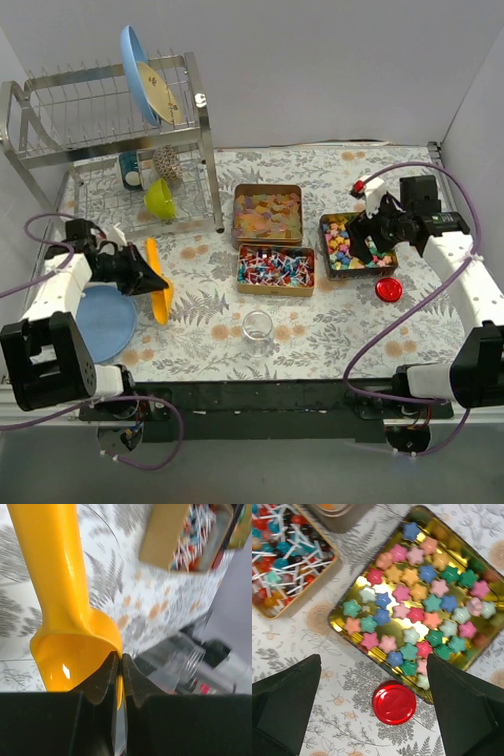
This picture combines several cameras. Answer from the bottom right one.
> From the jaws, how far left or right is the candies @ (265, 557)? Use cm.
left by 13.9 centimetres
> Determine the axial distance between the fingertips and the candies @ (265, 557). Use cm.
about 15.8 centimetres
> For alignment with the red lid @ (394, 702), what lateral step should the arm take? Use cm.
right by 2.7 centimetres
> Along the approach axis only, how far from the fingertips to the red lid @ (394, 702)? Use cm.
about 3.0 centimetres
